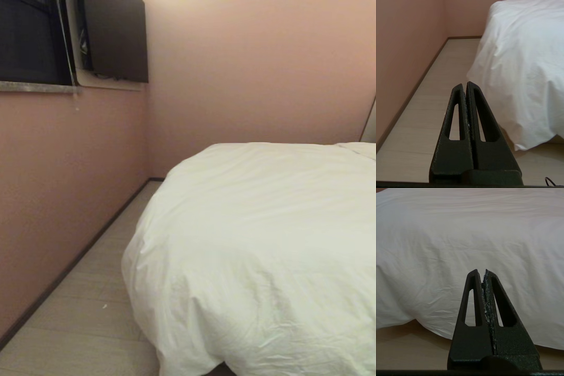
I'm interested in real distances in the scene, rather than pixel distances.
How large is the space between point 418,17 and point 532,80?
1314mm

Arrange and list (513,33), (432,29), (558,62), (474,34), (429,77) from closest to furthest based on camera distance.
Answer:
(558,62)
(513,33)
(429,77)
(432,29)
(474,34)

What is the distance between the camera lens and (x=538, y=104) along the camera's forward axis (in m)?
0.65

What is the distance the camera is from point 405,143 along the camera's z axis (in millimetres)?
968

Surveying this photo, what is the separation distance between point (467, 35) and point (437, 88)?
5.600 feet

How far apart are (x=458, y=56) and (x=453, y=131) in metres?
1.33

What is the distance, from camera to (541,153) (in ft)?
2.96

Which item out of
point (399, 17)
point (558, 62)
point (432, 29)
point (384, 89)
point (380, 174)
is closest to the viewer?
point (558, 62)

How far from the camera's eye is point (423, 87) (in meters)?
1.52

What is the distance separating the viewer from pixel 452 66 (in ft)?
6.21

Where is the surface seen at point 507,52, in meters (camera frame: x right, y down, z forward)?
(0.143, -0.162, 0.686)

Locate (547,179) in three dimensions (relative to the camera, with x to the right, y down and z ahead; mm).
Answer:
(339, 381, 783)

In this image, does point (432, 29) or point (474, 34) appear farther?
point (474, 34)

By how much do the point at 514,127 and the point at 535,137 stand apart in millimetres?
86

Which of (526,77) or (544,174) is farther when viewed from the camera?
(544,174)

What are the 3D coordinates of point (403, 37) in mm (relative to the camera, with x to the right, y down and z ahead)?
(-501, -425, 1241)

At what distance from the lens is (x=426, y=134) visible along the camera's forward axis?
1.03m

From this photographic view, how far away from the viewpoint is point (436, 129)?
1.06 metres

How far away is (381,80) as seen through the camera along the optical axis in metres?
0.96

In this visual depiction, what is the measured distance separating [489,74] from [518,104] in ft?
0.56

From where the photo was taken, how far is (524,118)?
65.9 centimetres

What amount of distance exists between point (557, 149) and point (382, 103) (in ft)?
3.28

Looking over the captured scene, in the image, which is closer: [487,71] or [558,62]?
[558,62]
